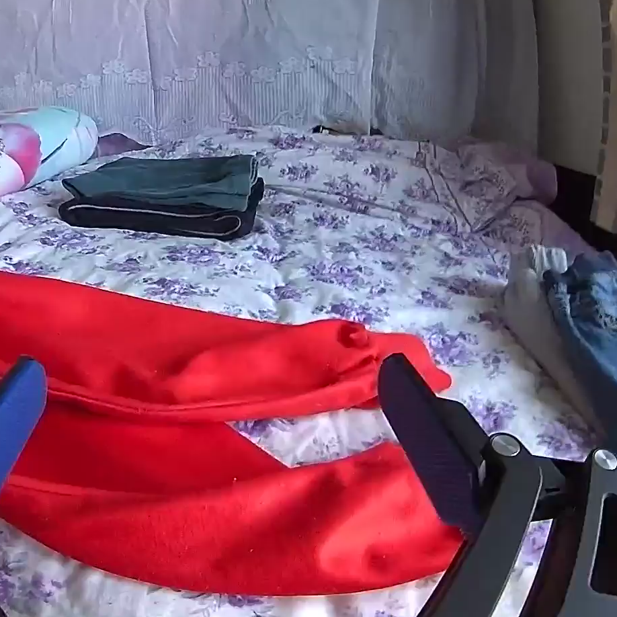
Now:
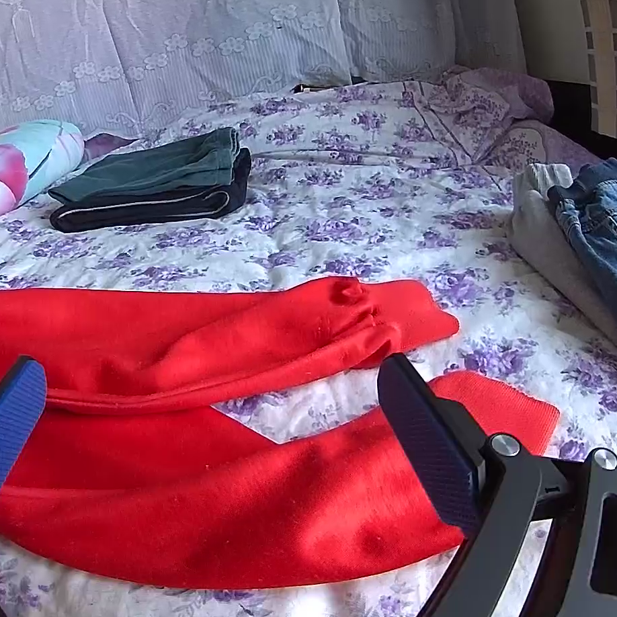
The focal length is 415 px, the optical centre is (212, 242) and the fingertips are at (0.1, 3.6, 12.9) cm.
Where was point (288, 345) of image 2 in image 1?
[297, 376]
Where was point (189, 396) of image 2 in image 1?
[206, 412]
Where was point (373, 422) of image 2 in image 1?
[379, 456]
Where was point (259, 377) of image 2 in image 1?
[274, 403]
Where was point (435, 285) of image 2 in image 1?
[430, 343]
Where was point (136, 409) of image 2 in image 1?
[152, 416]
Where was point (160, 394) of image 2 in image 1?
[176, 406]
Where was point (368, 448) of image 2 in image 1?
[377, 477]
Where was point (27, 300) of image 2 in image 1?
[42, 288]
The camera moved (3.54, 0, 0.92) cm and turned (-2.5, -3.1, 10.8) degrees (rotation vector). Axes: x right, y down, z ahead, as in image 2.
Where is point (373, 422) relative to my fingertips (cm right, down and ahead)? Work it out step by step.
Match in image 1: (379, 456)
Lens distortion: too large to triangulate
Estimated depth ≈ 15.7 cm
Right of the camera ≈ 6.9 cm
Down from the camera ≈ 7.8 cm
Offset = (right, down, depth) - fingertips = (6.9, 7.8, 15.7) - (0.1, 3.6, 12.9) = (6.8, 4.2, 2.8) cm
Between the fingers? no
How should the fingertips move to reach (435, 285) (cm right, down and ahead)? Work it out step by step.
Match in image 1: (430, 343)
Lens distortion: too large to triangulate
Estimated depth ≈ 28.8 cm
Right of the camera ≈ 17.4 cm
Down from the camera ≈ 3.4 cm
Offset = (right, down, depth) - fingertips = (17.4, 3.4, 28.8) - (0.1, 3.6, 12.9) = (17.3, -0.2, 15.9) cm
Between the fingers? no
